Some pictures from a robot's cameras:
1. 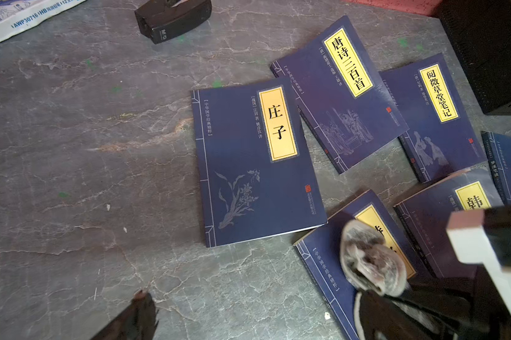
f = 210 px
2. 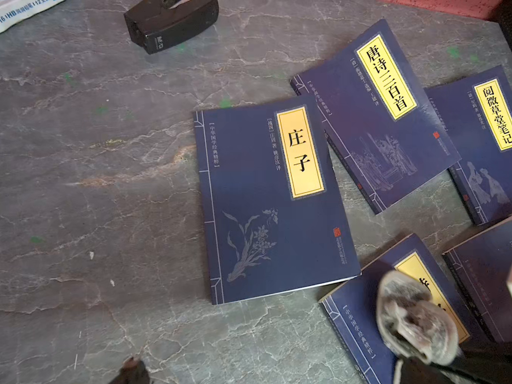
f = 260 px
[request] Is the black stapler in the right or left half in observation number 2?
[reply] Left
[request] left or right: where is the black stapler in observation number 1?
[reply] Left
